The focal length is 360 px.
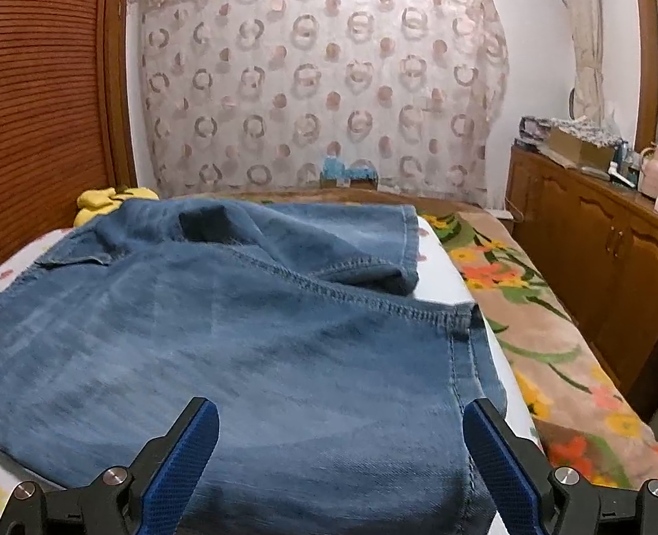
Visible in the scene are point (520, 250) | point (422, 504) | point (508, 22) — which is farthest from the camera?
point (508, 22)

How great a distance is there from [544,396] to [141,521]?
690mm

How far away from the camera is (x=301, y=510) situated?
0.12 m

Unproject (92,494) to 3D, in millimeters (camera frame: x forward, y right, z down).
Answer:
(60, -57, 52)

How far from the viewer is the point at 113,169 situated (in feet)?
4.10

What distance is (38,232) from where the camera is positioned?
2.802 feet

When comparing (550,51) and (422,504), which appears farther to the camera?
(550,51)

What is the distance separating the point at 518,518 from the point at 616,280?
1423 millimetres

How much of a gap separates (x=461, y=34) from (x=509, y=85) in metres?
0.42

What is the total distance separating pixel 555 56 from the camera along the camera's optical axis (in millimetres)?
1664

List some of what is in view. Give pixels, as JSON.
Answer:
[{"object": "pants", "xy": [240, 347]}, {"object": "wooden sideboard", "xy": [650, 266]}]

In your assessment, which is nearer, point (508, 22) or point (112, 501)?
point (112, 501)

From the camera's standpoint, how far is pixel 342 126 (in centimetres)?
204.5

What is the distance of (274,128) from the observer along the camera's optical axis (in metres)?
2.06

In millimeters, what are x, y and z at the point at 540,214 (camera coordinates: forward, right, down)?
(1670, 1109, -308)

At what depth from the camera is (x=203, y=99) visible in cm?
197.9

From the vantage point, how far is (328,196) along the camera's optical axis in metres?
1.57

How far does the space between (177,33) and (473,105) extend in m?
1.86
